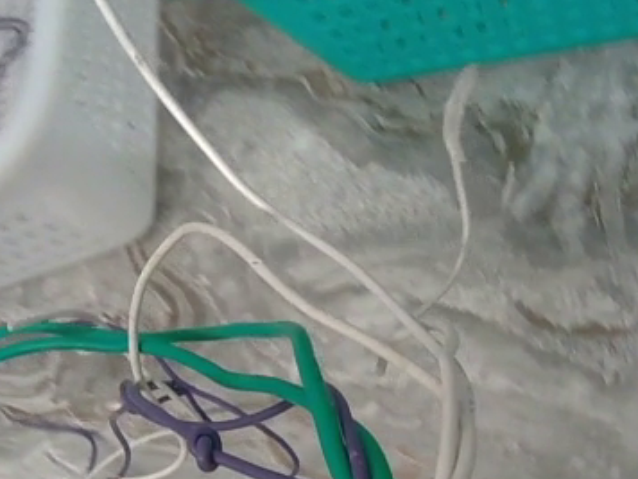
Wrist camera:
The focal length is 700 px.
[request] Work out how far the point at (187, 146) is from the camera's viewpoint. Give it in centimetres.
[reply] 34.9 cm
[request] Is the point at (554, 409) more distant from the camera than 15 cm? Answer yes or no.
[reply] yes
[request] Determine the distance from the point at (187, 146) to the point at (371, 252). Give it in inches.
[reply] 4.8 in
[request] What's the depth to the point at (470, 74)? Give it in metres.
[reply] 0.292 m
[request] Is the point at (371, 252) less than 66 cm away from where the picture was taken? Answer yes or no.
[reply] yes
